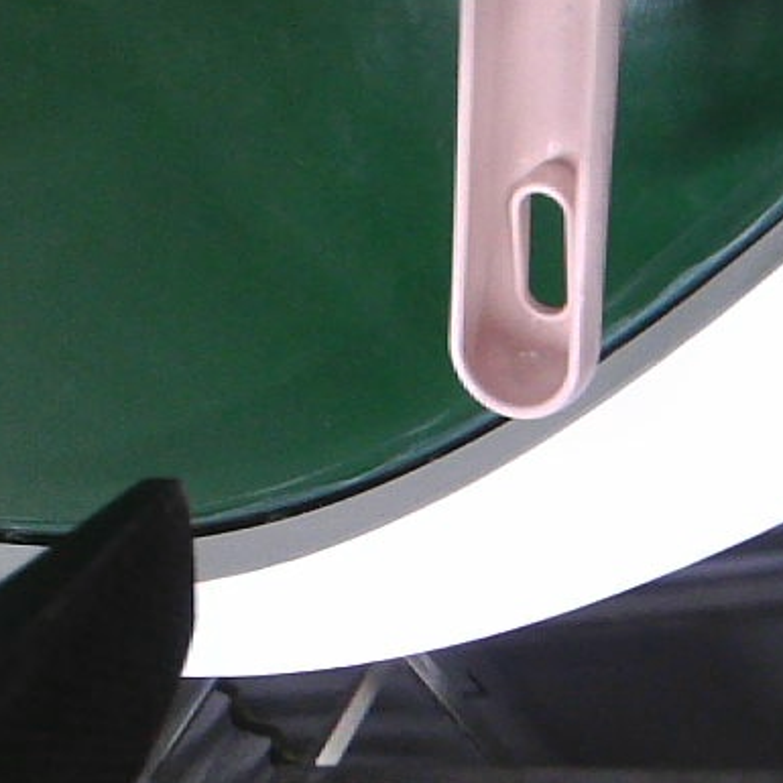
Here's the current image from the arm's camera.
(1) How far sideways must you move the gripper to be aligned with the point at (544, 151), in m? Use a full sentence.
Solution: The horizontal offset in the image from the tool tip to the point at (544, 151) is 0.006 m to the right.
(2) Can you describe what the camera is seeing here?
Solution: A pale pink, handle-like piece with a rounded end and an oval slot rests on a dark green surface and reaches over its curved edge. The green surface has a grey and white rim, and a black pointed shape, probably part of the gripper, sticks in at the lower left.
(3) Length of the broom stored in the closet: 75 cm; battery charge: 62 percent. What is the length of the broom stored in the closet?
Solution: The broom stored in the closet is 75 cm long.
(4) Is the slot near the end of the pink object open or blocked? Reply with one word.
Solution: Open
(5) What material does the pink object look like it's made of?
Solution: It looks like it is made of plastic.
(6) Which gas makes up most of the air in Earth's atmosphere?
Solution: Nitrogen
